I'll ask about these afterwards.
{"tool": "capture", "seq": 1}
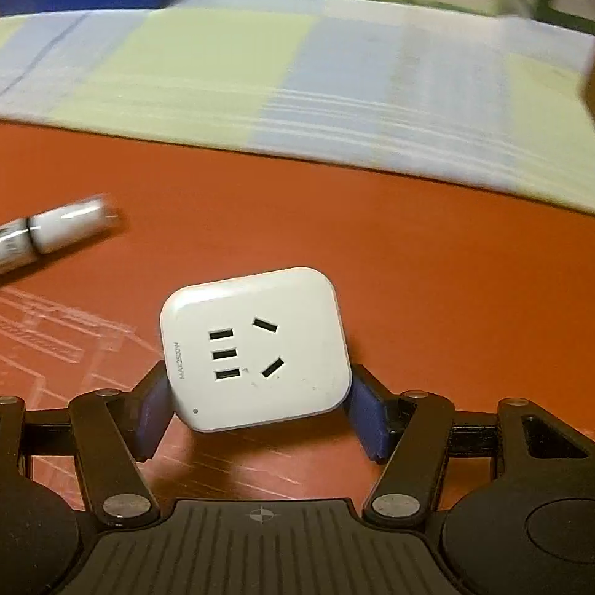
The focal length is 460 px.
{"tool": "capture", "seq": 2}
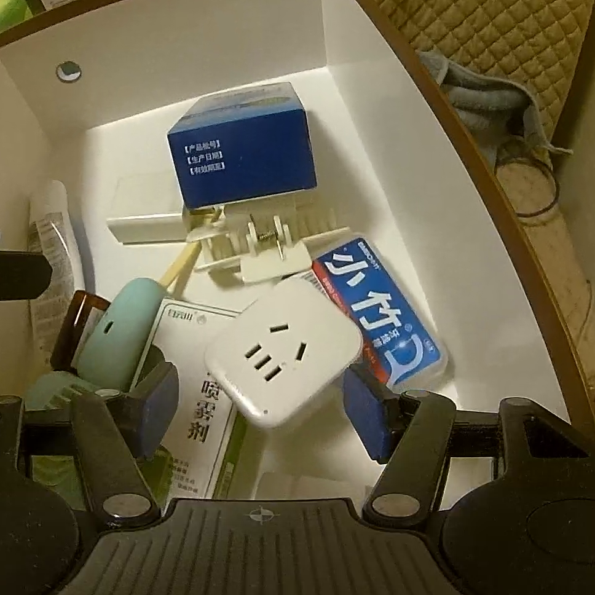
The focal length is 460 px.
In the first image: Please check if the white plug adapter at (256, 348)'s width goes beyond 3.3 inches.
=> no
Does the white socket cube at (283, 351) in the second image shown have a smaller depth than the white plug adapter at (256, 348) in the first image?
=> no
